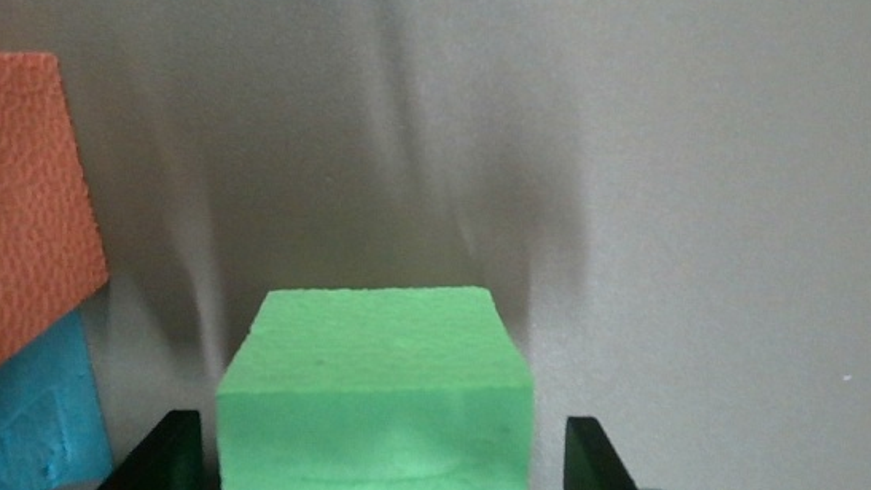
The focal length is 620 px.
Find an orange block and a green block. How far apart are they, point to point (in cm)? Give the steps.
Orange block: at (7, 255), depth ≈ 12.4 cm
Green block: at (374, 408), depth ≈ 10.9 cm
Offset in the image plane ≈ 8.0 cm
Depth offset = 12.4 − 10.9 = 1.5 cm
Total distance = √(offset in the image plane² + depth offset²) = √(8.0² + 1.5²) = 8.1 cm
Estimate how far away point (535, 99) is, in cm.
15.9
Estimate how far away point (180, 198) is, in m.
0.159
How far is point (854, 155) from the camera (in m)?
0.169
